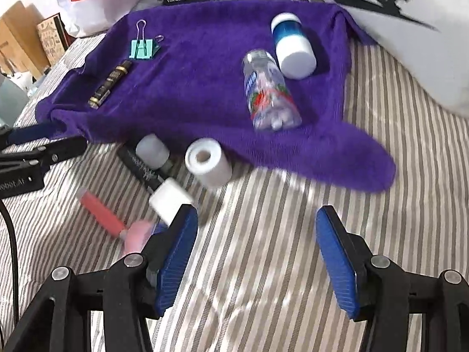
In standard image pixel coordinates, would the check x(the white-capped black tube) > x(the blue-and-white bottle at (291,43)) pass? no
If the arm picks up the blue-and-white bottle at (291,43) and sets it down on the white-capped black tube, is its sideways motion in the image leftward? yes
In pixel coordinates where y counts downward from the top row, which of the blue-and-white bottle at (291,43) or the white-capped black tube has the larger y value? the white-capped black tube
